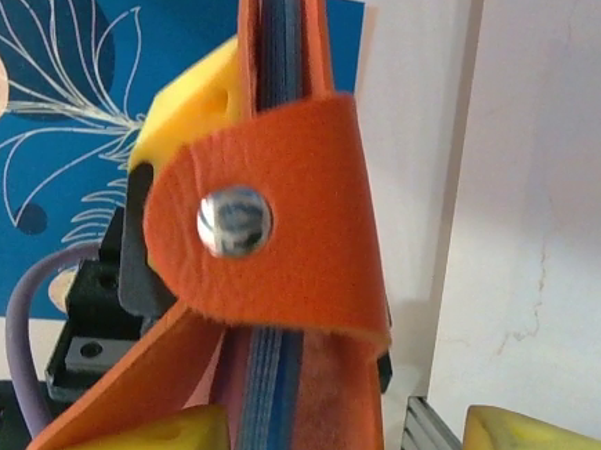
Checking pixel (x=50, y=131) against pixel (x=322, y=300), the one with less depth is pixel (x=322, y=300).
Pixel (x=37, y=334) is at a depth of 607 mm.
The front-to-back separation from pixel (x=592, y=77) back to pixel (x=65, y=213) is 227 mm.
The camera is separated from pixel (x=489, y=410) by 84 mm.
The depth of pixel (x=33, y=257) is 636 mm.
